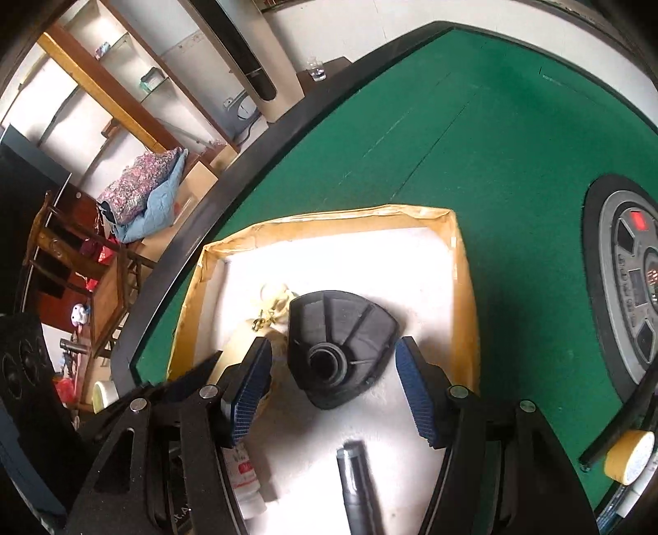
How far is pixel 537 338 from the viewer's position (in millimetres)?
120

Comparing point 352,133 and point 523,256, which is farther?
point 352,133

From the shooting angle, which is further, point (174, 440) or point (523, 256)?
point (523, 256)

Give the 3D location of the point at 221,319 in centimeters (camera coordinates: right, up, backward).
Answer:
(-9.2, -3.2, -18.8)

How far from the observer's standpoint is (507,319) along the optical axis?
131mm

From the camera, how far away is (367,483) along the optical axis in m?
0.12

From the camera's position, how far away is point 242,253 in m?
0.20

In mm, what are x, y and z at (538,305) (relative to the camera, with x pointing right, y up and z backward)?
(136, -17, -126)

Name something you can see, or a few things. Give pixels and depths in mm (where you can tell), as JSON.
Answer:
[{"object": "block", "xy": [239, 350]}, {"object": "yellow tape roll", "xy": [629, 457]}, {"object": "grey cylinder", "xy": [358, 486], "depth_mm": 113}, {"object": "round control panel", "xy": [633, 288]}, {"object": "tray", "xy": [465, 288]}]

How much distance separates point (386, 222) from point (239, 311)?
12.7 cm

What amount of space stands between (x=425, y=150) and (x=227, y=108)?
1.71m

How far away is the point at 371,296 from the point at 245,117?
6.090ft

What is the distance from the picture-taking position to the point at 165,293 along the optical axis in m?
0.23

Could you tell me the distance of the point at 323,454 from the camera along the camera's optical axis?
13.2 centimetres

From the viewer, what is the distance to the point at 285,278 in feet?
0.59

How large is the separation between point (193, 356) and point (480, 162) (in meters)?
0.29

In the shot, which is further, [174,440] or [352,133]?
[352,133]

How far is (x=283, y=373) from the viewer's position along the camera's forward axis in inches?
6.14
